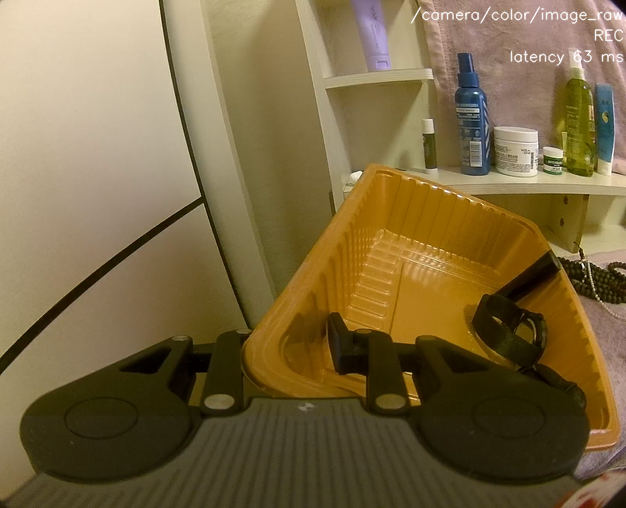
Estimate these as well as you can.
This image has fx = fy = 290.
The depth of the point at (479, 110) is 27.0 cm.
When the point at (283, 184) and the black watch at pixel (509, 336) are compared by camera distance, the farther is the point at (283, 184).
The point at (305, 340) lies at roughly 13.4 cm from the camera.
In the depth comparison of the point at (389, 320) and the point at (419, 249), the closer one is the point at (389, 320).
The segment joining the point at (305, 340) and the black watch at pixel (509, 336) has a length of 15.0 cm.
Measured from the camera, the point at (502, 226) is 27.2 cm away.
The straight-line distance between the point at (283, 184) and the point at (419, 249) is 24.1 cm.
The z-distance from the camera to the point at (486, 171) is 30.5 cm.
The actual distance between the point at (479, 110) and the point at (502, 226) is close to 13.9 cm.
